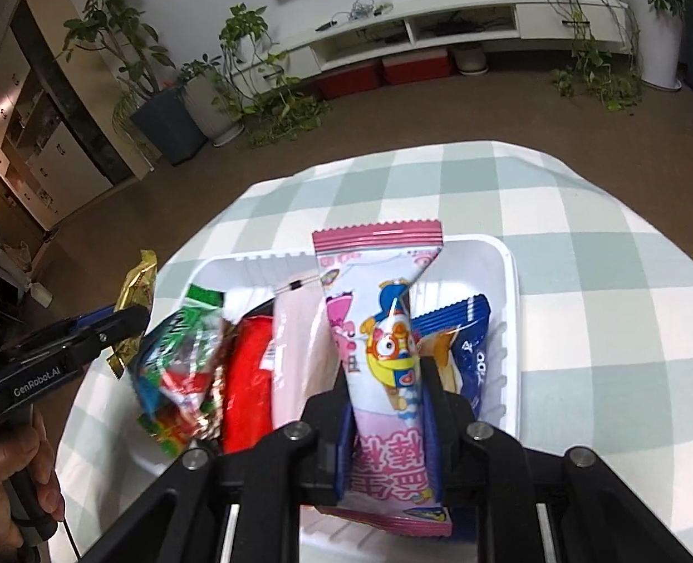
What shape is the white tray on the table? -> It is roughly rectangular with rounded corners.
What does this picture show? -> A black gripper holds a pink cartoon packet above a white tray of colorful packets on a checked tablecloth, with potted plants in the background.
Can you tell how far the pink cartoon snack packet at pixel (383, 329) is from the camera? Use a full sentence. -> The estimated depth of the pink cartoon snack packet at pixel (383, 329) from the camera is 9.4 centimeters.
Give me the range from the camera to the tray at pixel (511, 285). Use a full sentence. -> The camera sees the tray at pixel (511, 285) at a depth of 17.3 centimeters.
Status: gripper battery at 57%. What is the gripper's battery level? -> The gripper's battery is at 57%.
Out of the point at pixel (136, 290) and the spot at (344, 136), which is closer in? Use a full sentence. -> Comparing the point at pixel (136, 290) with the spot at (344, 136), the nearer to the camera is the point at pixel (136, 290).
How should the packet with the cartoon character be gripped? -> Gently, without crushing it.
